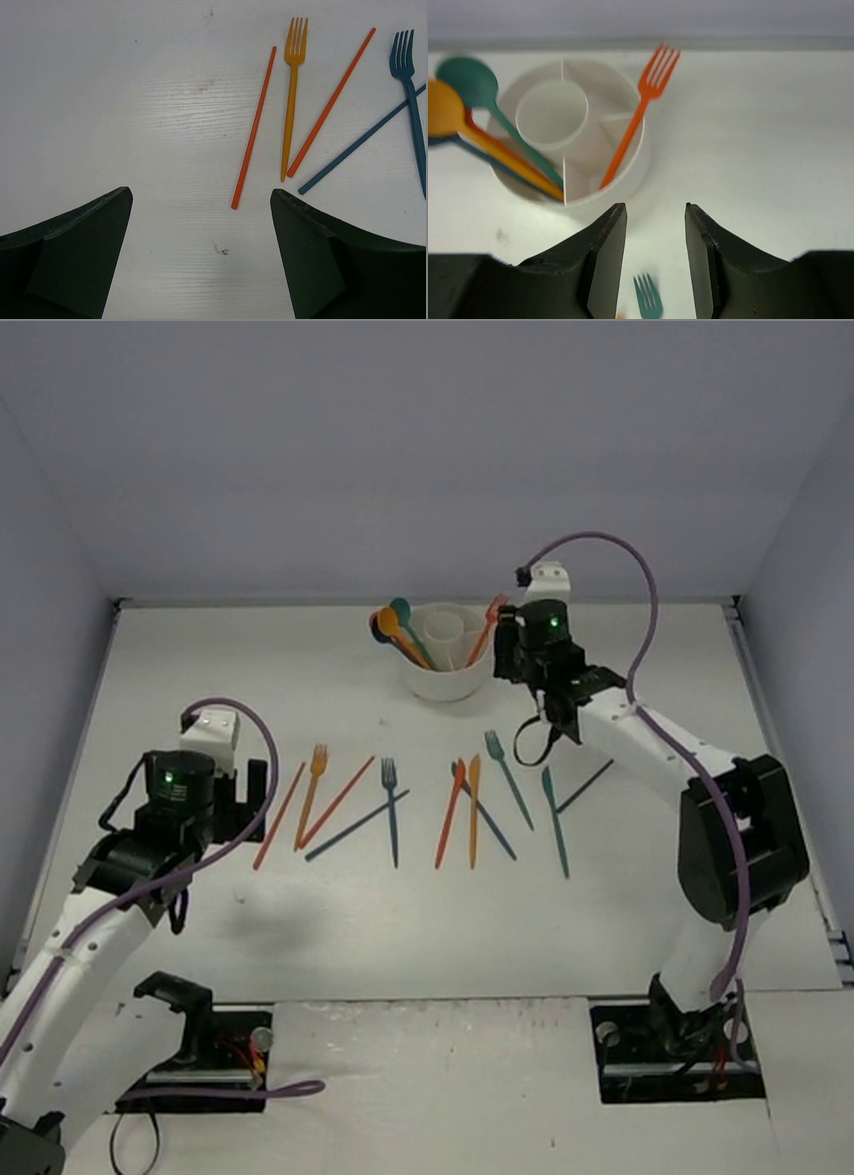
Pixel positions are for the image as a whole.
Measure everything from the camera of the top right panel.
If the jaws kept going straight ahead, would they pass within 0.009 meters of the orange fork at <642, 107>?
No

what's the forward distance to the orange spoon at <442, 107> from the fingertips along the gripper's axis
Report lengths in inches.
3.8 inches

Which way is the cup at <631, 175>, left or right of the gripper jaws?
Left

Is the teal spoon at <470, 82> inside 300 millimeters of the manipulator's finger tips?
Yes

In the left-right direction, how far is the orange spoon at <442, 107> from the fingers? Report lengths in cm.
Left 16.6 centimeters

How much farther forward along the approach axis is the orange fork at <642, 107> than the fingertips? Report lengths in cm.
11.5 centimeters

